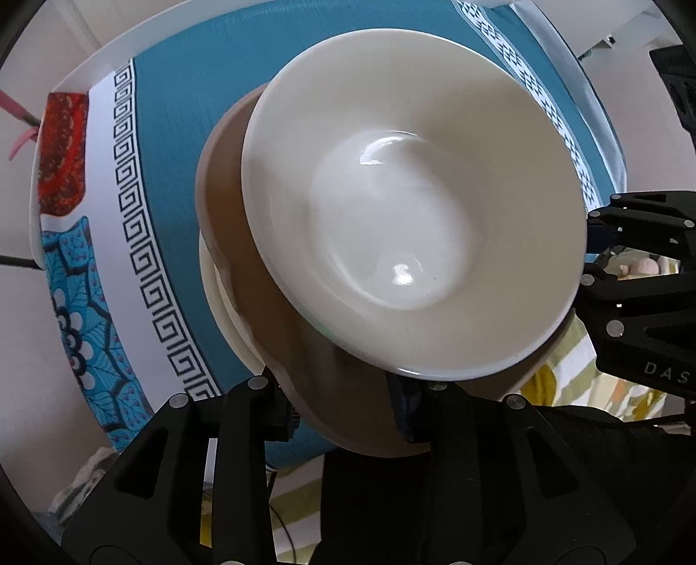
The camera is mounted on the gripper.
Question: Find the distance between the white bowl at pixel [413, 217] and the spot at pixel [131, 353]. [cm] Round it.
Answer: Approximately 22 cm

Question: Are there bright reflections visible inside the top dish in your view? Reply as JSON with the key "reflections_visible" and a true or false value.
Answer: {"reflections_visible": true}

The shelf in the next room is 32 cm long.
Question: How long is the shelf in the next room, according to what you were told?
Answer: 32 cm

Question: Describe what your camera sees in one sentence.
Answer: A shiny off-white bowl sits tilted on top of a brown dish, with another cream dish beneath, on a blue cloth with patterned borders, while black gripper jaws reach in from the bottom and right.

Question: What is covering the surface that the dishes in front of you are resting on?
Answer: A blue cloth with patterned borders

